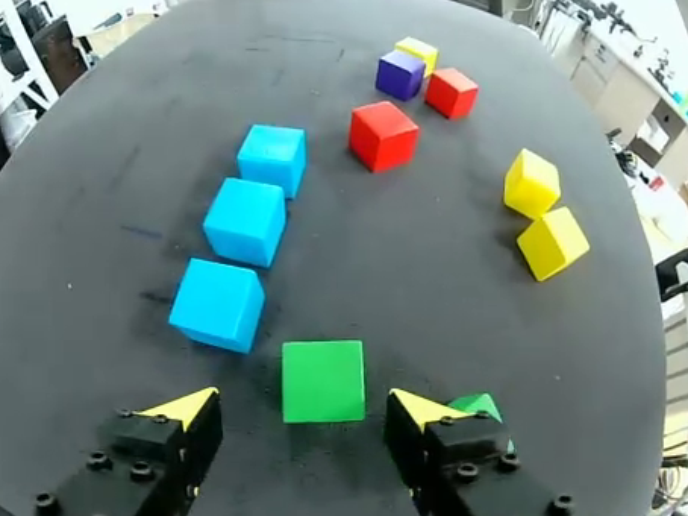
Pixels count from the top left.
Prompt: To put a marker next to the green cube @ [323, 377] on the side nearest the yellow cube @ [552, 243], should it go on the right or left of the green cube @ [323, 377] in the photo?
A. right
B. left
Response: A. right

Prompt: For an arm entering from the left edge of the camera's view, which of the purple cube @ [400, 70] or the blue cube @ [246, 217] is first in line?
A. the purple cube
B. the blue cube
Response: B. the blue cube

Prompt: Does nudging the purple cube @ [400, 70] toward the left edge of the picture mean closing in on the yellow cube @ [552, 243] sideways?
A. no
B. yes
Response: A. no

